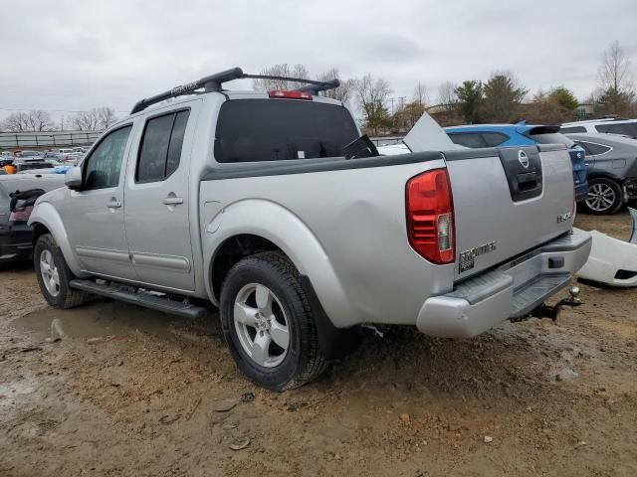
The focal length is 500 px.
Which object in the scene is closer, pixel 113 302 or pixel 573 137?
pixel 113 302

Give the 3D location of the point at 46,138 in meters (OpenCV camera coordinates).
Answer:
(-36.93, -13.57, 67.88)

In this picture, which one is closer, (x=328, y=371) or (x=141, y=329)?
(x=328, y=371)

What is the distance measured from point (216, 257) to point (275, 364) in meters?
0.84

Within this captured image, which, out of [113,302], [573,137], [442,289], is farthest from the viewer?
[573,137]

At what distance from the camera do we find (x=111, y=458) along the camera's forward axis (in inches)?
106

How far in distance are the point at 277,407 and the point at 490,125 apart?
7274 millimetres

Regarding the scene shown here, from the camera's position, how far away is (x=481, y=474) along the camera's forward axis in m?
2.36

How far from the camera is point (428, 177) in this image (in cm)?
232

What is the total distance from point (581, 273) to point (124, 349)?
4220 mm

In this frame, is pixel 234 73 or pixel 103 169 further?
pixel 103 169

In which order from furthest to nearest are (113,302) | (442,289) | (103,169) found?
(113,302) → (103,169) → (442,289)

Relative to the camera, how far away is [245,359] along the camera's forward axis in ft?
11.0

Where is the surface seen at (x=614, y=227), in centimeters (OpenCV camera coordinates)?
(492, -19, 830)

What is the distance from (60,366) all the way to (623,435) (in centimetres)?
390

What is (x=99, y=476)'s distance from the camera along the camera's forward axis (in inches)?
100

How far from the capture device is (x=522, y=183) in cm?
287

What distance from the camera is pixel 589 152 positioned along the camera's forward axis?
970cm

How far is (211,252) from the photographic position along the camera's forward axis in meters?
3.36

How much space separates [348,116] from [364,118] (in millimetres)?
47996

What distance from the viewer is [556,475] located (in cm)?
231

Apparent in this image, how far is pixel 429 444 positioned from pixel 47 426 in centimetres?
228

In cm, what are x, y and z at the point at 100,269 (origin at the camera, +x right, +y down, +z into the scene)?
(-207, 30, 473)
